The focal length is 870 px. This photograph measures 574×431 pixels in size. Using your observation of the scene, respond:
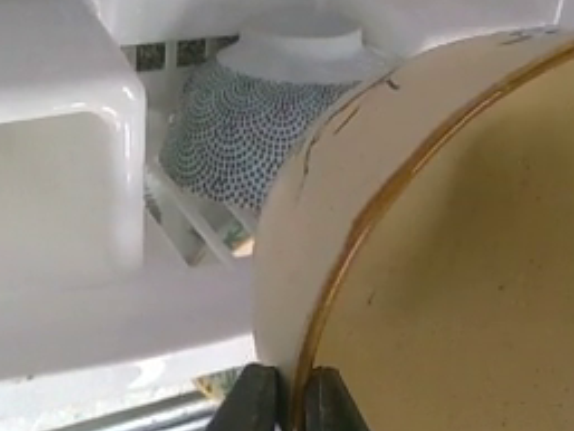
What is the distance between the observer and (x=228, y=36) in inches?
14.67

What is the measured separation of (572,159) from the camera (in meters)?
0.195

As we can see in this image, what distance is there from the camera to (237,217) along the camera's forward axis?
13.35 inches

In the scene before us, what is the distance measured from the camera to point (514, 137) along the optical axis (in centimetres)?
19.7

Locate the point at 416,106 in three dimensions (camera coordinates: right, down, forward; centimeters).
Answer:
(2.0, -1.7, 13.7)

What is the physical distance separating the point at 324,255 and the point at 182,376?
7.02 inches

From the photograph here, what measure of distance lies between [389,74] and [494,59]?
0.023 meters

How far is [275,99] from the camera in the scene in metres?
0.326

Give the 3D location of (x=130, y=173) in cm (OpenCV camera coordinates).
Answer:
(-5.3, -1.4, 29.9)

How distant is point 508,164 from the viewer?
0.203 meters

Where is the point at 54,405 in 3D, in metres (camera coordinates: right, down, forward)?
(-0.073, 0.060, 0.274)

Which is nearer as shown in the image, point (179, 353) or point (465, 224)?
point (465, 224)

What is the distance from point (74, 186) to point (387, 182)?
191mm

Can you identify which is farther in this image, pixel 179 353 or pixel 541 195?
pixel 179 353

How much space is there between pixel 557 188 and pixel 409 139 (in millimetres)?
84

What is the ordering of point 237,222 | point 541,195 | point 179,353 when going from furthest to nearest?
1. point 237,222
2. point 179,353
3. point 541,195

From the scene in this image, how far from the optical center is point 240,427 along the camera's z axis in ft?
0.339

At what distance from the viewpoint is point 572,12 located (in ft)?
1.180

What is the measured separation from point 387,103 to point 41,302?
18.3 cm

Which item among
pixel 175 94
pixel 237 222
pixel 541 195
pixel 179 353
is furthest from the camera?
pixel 175 94

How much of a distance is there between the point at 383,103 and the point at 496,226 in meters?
0.076

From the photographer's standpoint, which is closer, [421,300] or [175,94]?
[421,300]

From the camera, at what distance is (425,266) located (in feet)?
0.690
